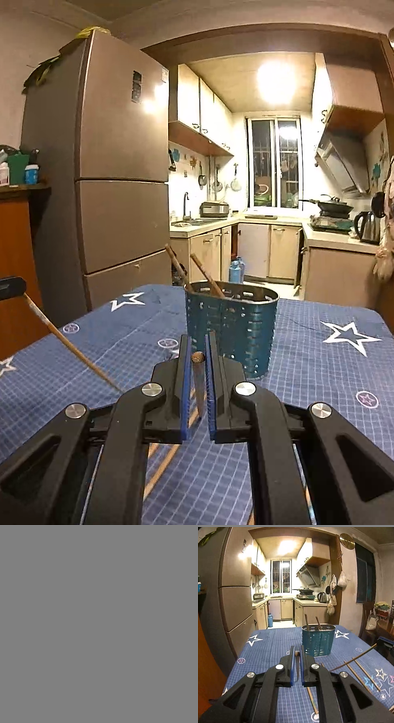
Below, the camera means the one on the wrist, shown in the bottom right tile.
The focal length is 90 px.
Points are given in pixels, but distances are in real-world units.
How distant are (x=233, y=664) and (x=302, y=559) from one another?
2.476 metres

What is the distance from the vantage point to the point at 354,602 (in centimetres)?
136.8

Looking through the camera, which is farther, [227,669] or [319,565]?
[319,565]

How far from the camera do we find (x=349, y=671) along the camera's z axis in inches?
11.77

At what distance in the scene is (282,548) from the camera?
76.53 inches

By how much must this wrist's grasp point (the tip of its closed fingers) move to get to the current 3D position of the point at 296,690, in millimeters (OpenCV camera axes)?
(-3, 177, 118)

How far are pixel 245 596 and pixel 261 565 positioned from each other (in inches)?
75.26

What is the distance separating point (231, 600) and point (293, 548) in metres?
2.432

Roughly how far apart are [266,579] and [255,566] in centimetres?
126.9

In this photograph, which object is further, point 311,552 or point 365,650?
point 311,552

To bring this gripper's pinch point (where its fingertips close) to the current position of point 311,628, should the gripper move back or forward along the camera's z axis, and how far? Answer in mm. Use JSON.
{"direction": "forward", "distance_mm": 302}

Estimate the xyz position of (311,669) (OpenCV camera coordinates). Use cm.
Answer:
(1.4, 4.0, 7.5)

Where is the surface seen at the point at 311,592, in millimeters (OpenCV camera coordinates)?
(361, -772, 2093)

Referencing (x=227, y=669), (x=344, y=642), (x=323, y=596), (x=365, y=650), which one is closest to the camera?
(x=365, y=650)

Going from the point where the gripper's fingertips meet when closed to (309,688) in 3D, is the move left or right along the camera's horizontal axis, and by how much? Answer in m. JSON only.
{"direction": "right", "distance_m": 0.044}

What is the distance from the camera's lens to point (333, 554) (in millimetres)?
1159

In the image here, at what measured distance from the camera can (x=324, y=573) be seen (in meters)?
1.692

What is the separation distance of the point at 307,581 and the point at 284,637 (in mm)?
2301

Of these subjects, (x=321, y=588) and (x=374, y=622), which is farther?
(x=321, y=588)

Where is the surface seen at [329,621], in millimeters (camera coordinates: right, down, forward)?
(638, -63, 1675)

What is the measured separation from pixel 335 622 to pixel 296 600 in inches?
40.15

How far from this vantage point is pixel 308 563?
1.672m

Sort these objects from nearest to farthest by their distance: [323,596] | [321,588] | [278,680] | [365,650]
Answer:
[278,680] → [365,650] → [323,596] → [321,588]

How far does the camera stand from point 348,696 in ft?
0.127

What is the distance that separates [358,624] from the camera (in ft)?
5.083

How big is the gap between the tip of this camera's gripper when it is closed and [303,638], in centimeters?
26.4

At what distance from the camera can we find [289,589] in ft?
10.888
